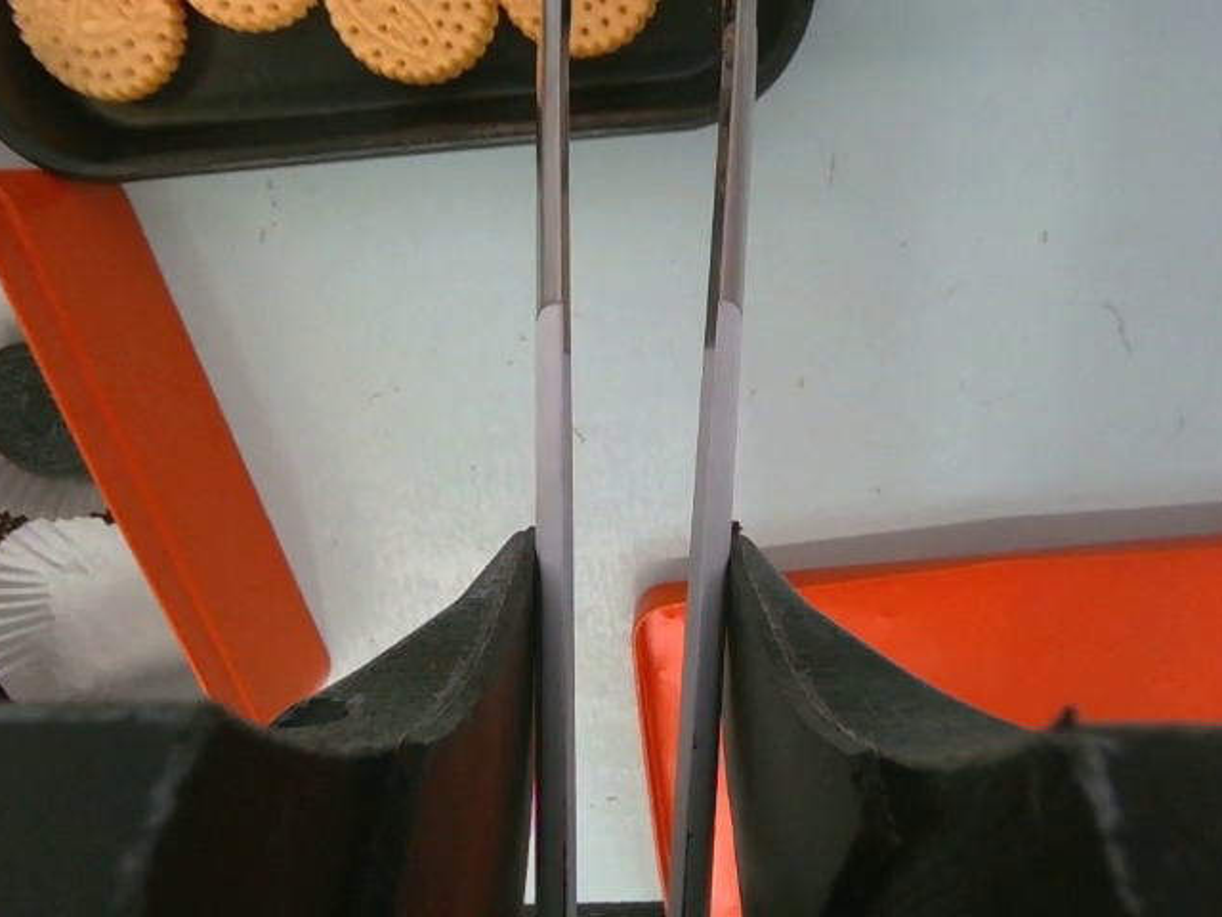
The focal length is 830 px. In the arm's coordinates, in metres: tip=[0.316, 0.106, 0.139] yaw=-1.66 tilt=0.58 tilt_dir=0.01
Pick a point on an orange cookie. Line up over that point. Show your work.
Orange cookie: at (104, 42)
Where the gripper would land: (662, 387)
Gap right in the image ≈ -0.160 m
Gap up in the image ≈ 0.103 m
Image right, in the arm's axes = (cos(yaw), sin(yaw)) = (cos(-1.66), sin(-1.66)) = (-0.089, -0.996)
Image up, in the arm's axes = (-sin(yaw), cos(yaw)) = (0.996, -0.089)
Move = gap right × image right + gap up × image up = -0.160 × (-0.089, -0.996) + 0.103 × (0.996, -0.089) = (0.117, 0.150) m
New position = tip + move = (0.316, 0.106) + (0.117, 0.150) = (0.433, 0.256) m
Length of the move = √(0.117² + 0.150²) = 0.190 m
Lined up already (within 0.02 m)? 0.190 ≥ 0.02, so no
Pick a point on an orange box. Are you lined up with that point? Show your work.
Orange box: at (54, 228)
Where the gripper would land: (662, 387)
Gap right in the image ≈ -0.167 m
Gap up in the image ≈ 0.053 m
Image right, in the arm's axes = (cos(yaw), sin(yaw)) = (cos(-1.66), sin(-1.66)) = (-0.089, -0.996)
Image up, in the arm's axes = (-sin(yaw), cos(yaw)) = (0.996, -0.089)
Move = gap right × image right + gap up × image up = -0.167 × (-0.089, -0.996) + 0.053 × (0.996, -0.089) = (0.068, 0.162) m
New position = tip + move = (0.316, 0.106) + (0.068, 0.162) = (0.384, 0.268) m
Length of the move = √(0.068² + 0.162²) = 0.176 m
Lined up (within 0.02 m)? 0.176 ≥ 0.02, so no
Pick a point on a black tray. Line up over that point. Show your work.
Black tray: at (273, 100)
Where the gripper would land: (662, 387)
Gap right in the image ≈ -0.117 m
Gap up in the image ≈ 0.089 m
Image right, in the arm's axes = (cos(yaw), sin(yaw)) = (cos(-1.66), sin(-1.66)) = (-0.089, -0.996)
Image up, in the arm's axes = (-sin(yaw), cos(yaw)) = (0.996, -0.089)
Move = gap right × image right + gap up × image up = -0.117 × (-0.089, -0.996) + 0.089 × (0.996, -0.089) = (0.099, 0.109) m
New position = tip + move = (0.316, 0.106) + (0.099, 0.109) = (0.415, 0.215) m
Length of the move = √(0.099² + 0.109²) = 0.147 m
Lined up already (within 0.02 m)? 0.147 ≥ 0.02, so no
